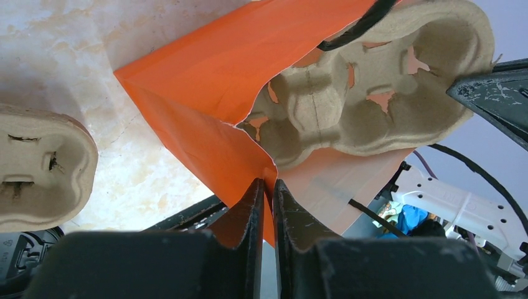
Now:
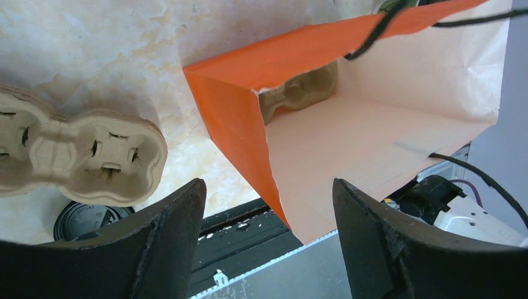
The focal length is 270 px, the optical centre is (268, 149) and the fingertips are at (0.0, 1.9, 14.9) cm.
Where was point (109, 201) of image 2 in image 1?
[19, 226]
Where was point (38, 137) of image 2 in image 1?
out of view
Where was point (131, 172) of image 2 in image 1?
[49, 184]
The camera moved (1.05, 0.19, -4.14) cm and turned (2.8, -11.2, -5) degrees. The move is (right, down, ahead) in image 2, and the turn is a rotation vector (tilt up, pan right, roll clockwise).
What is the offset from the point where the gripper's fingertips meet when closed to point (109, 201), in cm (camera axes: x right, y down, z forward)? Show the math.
Match in image 1: (19, 226)
Lens distortion: small
With the camera's turn undone = (19, 226) rotated by (-2.8, 11.2, 5) degrees = (95, 211)
Parallax in x = 95 − 109 = -14 px
Pixels from centre = 95 − 268 = -173 px
Depth = (focal length × move right − pixels from centre × move ahead) / parallax = (270 × 1.05 − (-173) × (-4.14)) / (-14) = (283.5 − 716.22) / (-14) = -432.72 / (-14) = 30.9 cm
Right of the camera ≈ -18.4 cm
Down from the camera ≈ 6.0 cm
Offset = (right, down, depth) − fingertips = (-18.4, 6.0, 30.9) − (0.0, 1.9, 14.9) = (-18.4, 4.1, 16.0) cm
Would the fingertips close on that exact spot? no
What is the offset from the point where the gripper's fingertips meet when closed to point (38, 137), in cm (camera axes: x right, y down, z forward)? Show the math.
Match in image 1: out of view, so can't triangulate
Depth ≈ 26.0 cm
Right of the camera ≈ -22.4 cm
Down from the camera ≈ -1.2 cm
Offset = (right, down, depth) − fingertips = (-22.4, -1.2, 26.0) − (0.0, 1.9, 14.9) = (-22.4, -3.1, 11.1) cm
Would the fingertips close on that exact spot? no
